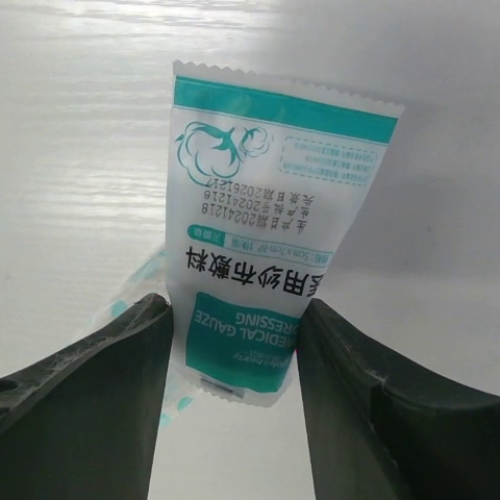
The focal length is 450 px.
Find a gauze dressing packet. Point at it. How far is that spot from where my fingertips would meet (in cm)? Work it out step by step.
Where the fingertips would meet: at (232, 303), depth ≈ 14.9 cm
Gauze dressing packet: at (278, 141), depth ≈ 11.5 cm
Forward = object depth − fingertip depth = 11.5 − 14.9 = -3.4 cm
Right of the fingertips ≈ 1.2 cm
Down from the fingertips ≈ -4.5 cm
Distance = √(forward² + right² + down²) = √((-3.4)² + 1.2² + (-4.5)²) = 5.8 cm
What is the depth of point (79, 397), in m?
0.07
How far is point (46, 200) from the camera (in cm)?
18.8
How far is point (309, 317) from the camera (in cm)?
12.3
